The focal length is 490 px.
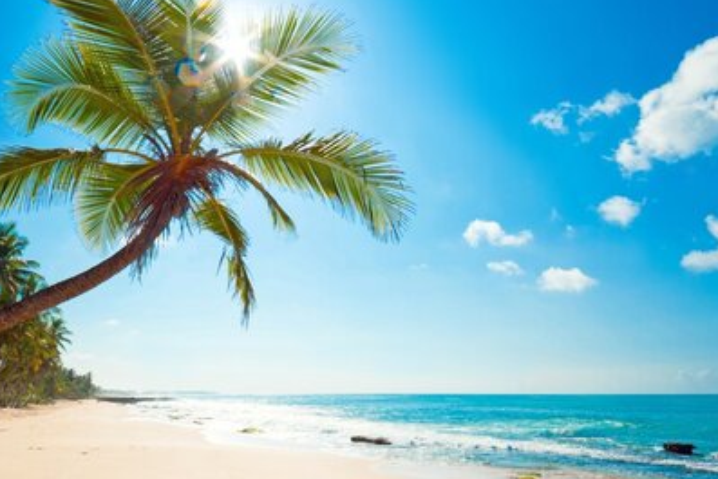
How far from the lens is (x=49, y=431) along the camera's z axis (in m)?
19.7

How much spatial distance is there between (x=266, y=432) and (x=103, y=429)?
8474mm

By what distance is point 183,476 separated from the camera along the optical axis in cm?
972

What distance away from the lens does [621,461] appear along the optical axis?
2123cm

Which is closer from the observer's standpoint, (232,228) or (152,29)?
(152,29)

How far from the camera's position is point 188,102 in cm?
449

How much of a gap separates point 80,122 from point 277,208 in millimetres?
2135

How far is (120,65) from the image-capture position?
4365mm

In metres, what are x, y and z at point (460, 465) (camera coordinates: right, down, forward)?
(3.42, 7.86, 16.98)

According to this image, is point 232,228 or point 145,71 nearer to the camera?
point 145,71

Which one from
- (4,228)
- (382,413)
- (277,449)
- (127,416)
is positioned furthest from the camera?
(382,413)

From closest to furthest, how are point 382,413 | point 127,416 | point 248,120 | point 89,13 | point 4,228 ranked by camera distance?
point 89,13 → point 248,120 → point 4,228 → point 127,416 → point 382,413

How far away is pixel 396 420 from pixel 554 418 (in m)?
20.5

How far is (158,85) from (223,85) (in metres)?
0.60

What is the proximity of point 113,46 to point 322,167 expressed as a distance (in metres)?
2.17

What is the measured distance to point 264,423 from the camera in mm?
34889

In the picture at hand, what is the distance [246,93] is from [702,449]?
1337 inches

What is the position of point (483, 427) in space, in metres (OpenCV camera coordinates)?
(9.81, 15.19, 39.79)

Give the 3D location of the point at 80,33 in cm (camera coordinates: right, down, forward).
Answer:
(-246, -181, 412)

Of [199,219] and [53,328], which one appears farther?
[53,328]

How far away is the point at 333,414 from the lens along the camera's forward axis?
5347cm

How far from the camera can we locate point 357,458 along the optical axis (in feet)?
55.3

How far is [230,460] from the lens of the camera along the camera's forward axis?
13.1 m
